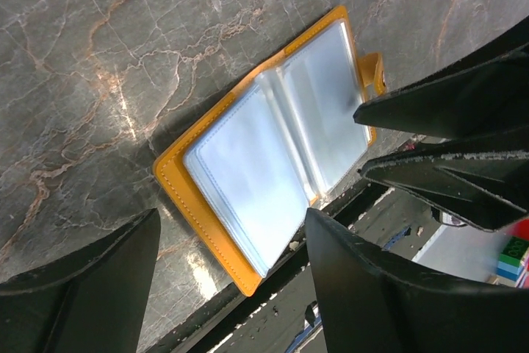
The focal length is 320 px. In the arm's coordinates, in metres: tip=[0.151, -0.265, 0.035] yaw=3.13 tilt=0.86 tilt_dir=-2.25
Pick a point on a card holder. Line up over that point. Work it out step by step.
Card holder: pixel (241, 176)
Spot straight below the gripper: (224, 213)
Gap right in the image ≈ 0.013 m
Gap up in the image ≈ 0.016 m
Image right, in the arm's axes = (cos(yaw), sin(yaw)) = (cos(3.13), sin(3.13)) = (-1.000, 0.012)
Image up, in the arm's axes = (-sin(yaw), cos(yaw)) = (-0.012, -1.000)
Move = gap right × image right + gap up × image up = 0.013 × (-1.000, 0.012) + 0.016 × (-0.012, -1.000) = (-0.013, -0.016) m
Target = tip + move = (0.151, -0.265) + (-0.013, -0.016) = (0.138, -0.281) m
Distance to move = √((-0.013)² + (-0.016)²) = 0.021 m
Already lined up (within 0.02 m)? 0.021 ≥ 0.02, so no
